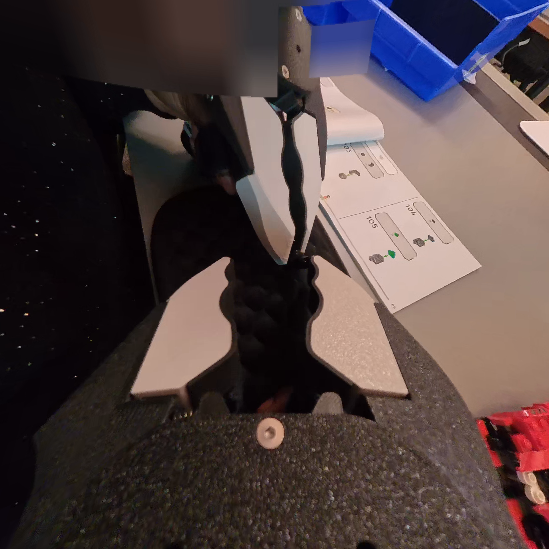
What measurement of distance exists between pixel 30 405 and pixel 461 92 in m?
0.666

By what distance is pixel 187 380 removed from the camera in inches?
2.52

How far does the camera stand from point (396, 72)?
0.364 metres

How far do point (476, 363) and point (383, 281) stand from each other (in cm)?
9.2

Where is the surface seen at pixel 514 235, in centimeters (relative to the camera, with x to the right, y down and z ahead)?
(27.2, -4.4, 26.1)

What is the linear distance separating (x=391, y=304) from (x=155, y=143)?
0.795 feet

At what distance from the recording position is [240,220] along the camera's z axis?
165 mm

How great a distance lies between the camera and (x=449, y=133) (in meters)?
0.334

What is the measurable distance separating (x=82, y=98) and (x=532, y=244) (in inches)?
18.06

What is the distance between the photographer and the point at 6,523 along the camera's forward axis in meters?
0.122

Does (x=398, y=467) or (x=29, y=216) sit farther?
(x=29, y=216)

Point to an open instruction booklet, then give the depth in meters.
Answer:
[401,237], 0.220 meters

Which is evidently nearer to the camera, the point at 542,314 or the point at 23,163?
the point at 23,163

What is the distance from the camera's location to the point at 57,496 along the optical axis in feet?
0.144

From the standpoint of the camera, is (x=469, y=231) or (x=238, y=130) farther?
(x=469, y=231)

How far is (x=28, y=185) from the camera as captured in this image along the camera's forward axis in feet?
0.346

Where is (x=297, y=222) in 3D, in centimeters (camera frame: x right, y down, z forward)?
(1.5, -3.3, 14.7)

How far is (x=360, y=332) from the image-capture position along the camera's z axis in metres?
0.079
